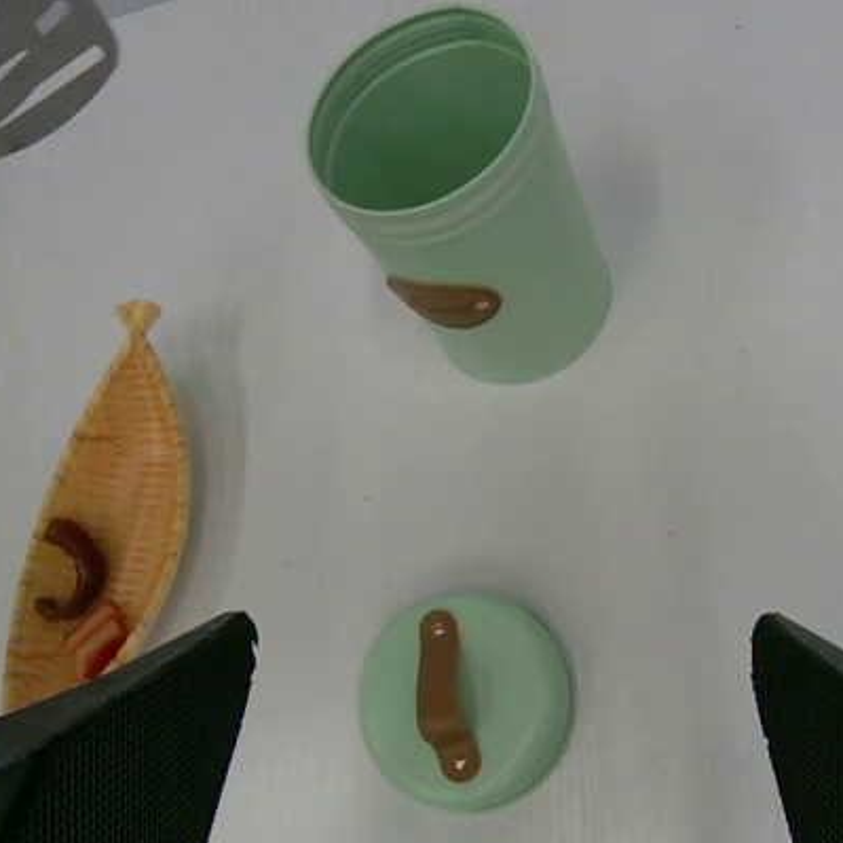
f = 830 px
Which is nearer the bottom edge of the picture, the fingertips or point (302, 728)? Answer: point (302, 728)
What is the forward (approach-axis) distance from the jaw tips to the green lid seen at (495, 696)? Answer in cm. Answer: about 10.3 cm
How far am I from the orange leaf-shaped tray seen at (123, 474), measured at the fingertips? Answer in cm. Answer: about 43.8 cm
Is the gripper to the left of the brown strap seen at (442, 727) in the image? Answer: no
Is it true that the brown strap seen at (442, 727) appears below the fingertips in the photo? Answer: yes
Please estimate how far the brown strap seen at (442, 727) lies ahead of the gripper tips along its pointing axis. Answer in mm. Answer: about 85 mm
